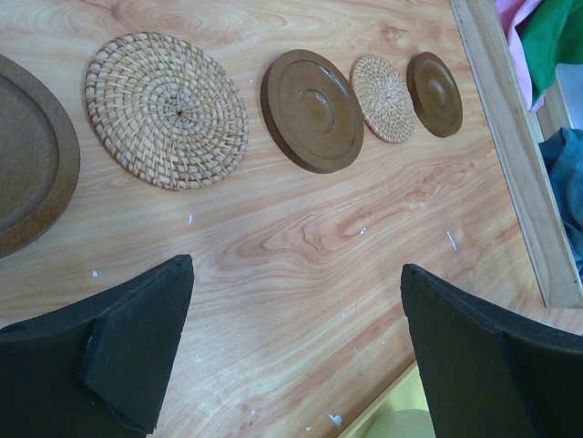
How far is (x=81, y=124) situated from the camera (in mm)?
202

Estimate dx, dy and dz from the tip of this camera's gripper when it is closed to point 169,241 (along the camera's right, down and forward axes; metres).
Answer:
(-0.079, -0.007, 0.073)

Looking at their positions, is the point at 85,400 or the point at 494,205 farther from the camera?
the point at 494,205

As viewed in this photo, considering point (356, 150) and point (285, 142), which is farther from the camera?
point (356, 150)

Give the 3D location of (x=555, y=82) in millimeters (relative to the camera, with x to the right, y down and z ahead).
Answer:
(482, -260, 656)

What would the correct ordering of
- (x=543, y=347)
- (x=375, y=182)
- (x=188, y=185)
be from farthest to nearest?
(x=375, y=182), (x=188, y=185), (x=543, y=347)

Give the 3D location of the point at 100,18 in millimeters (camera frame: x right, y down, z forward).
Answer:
(-122, -127, 219)

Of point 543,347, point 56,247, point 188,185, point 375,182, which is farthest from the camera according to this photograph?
point 375,182

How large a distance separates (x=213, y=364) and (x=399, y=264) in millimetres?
210

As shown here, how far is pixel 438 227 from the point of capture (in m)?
0.414

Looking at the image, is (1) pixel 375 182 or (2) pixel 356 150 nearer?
(2) pixel 356 150

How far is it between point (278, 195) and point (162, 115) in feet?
0.331

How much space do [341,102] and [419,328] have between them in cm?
25.6

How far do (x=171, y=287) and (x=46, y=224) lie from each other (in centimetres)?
9.8

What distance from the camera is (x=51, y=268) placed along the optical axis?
0.182 metres

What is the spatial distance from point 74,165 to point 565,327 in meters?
0.744

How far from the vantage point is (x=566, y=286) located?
1.764 ft

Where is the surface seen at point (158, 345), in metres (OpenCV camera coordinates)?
(-0.045, 0.040, 0.115)

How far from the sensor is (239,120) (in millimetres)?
263

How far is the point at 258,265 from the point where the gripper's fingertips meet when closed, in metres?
0.112

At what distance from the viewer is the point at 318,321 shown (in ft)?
0.925

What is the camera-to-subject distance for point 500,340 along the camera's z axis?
2.98 inches

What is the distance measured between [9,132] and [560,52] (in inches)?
28.66

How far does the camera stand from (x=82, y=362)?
7.4 cm

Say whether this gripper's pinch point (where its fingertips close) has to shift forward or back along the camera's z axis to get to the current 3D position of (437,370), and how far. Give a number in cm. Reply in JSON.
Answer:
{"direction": "back", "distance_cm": 4.1}

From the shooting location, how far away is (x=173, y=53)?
0.240 meters

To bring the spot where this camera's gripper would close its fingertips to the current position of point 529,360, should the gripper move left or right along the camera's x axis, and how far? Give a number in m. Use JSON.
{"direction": "right", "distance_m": 0.044}
